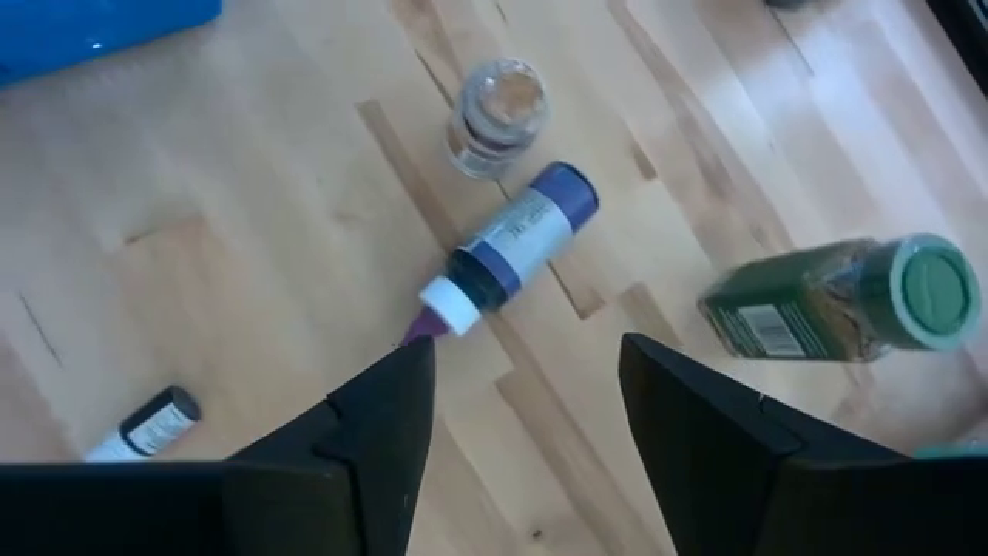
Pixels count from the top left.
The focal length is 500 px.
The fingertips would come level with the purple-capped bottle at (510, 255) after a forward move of 4.7 inches.
